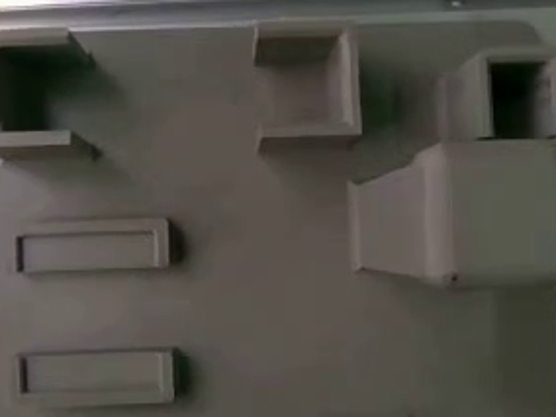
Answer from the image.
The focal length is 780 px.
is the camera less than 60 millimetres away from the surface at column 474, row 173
No.
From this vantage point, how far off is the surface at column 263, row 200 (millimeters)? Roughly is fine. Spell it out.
Two hundred eighty-five millimetres.
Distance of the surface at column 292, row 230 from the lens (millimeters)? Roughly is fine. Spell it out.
Two hundred eighty-six millimetres.
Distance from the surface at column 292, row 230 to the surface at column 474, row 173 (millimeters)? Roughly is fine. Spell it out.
One hundred thirty-nine millimetres.
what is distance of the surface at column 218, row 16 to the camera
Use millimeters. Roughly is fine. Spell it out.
Two hundred ninety-three millimetres.
